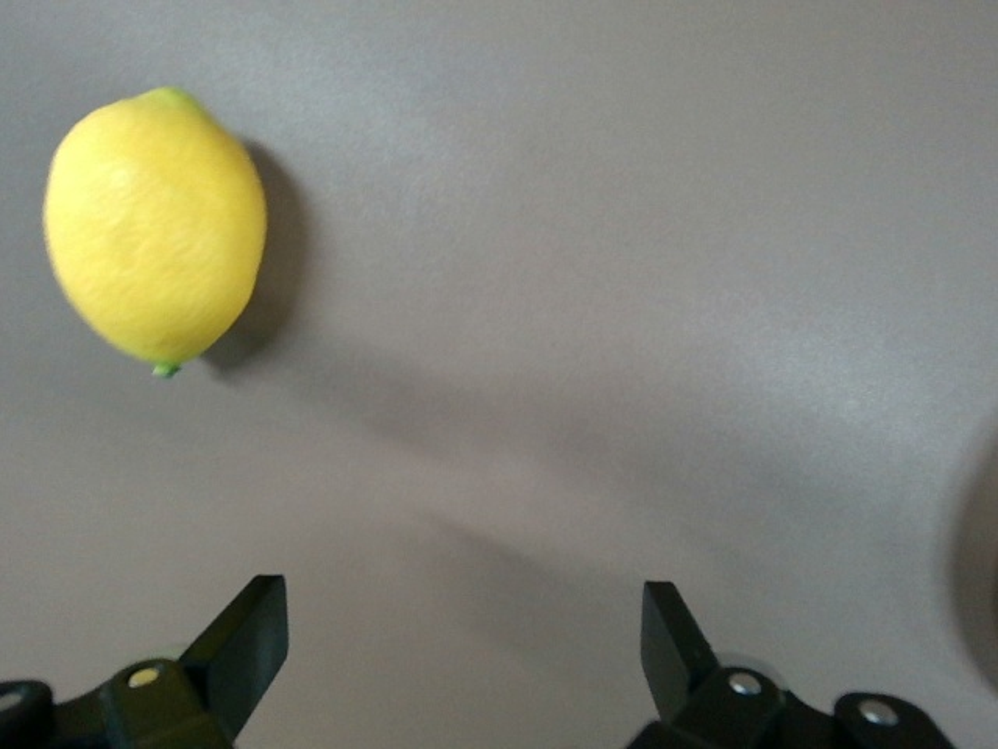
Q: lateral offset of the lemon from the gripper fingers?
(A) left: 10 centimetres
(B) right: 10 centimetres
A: A
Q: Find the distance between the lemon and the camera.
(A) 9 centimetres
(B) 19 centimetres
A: B
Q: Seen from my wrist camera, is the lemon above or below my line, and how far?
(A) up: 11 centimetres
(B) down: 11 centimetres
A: A
